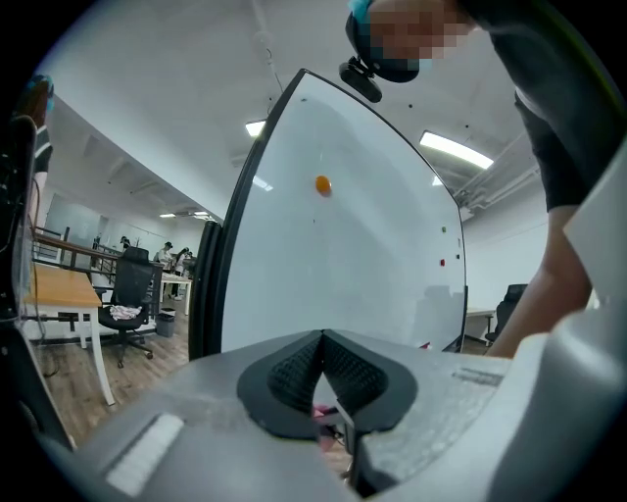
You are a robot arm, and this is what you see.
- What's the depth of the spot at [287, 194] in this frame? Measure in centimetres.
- 22.0 centimetres
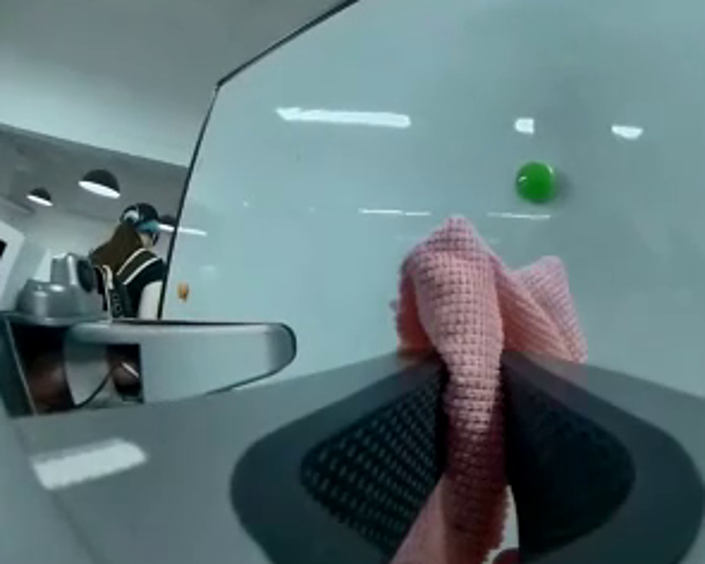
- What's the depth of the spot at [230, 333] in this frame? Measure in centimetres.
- 18.8 centimetres
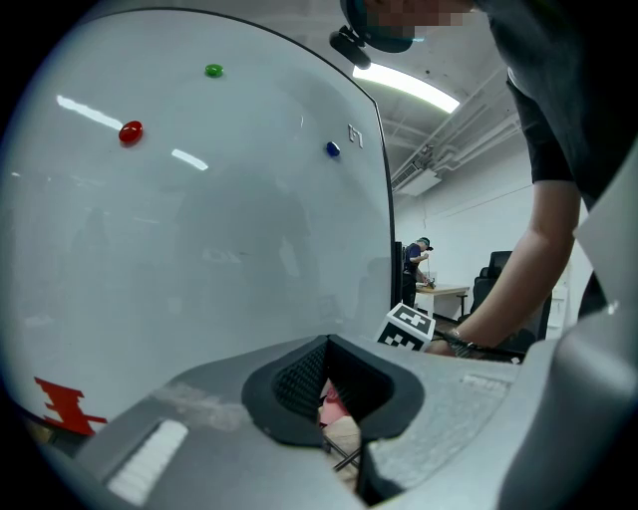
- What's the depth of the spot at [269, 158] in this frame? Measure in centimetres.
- 18.7 centimetres
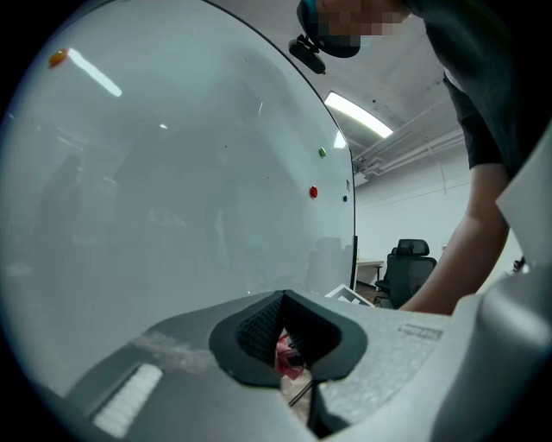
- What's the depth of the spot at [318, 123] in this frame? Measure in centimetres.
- 39.3 centimetres
